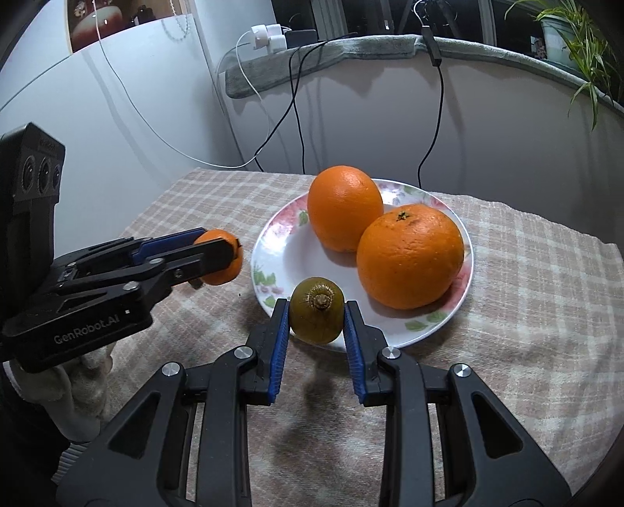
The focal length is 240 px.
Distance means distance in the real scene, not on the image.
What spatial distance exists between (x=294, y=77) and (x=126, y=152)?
0.36 meters

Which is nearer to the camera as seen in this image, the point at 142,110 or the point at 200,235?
the point at 200,235

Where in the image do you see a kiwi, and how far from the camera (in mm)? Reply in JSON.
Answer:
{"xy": [317, 310], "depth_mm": 108}

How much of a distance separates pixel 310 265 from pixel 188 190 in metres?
0.33

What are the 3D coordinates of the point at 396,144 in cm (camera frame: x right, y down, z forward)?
(15.1, -18.6, 39.5)

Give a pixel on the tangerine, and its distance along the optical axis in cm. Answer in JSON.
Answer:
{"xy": [226, 276], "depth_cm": 14.5}

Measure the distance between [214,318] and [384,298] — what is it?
0.15 metres

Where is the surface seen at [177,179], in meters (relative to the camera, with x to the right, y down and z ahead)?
(-0.311, -0.153, 0.470)

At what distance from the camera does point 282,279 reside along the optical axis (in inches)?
7.47

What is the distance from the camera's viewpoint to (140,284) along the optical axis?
0.260 feet

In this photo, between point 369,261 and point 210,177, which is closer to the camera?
point 369,261

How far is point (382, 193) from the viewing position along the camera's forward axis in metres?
0.24

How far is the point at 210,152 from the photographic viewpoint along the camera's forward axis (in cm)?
53.1

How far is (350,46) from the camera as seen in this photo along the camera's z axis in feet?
0.93

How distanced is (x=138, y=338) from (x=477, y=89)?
21.82 inches

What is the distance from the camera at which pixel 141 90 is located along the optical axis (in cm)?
31.5

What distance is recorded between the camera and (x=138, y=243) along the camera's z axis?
0.14 metres

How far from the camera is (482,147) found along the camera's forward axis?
308 millimetres
